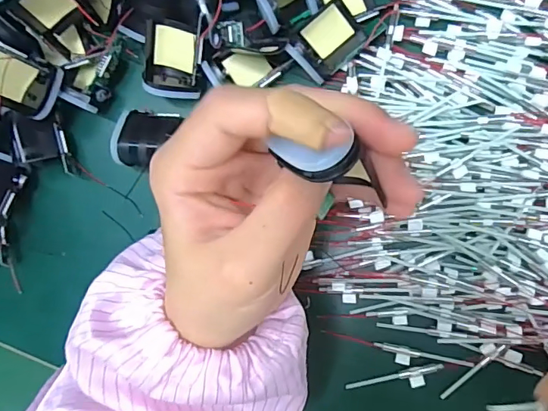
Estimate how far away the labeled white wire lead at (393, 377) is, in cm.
29.1
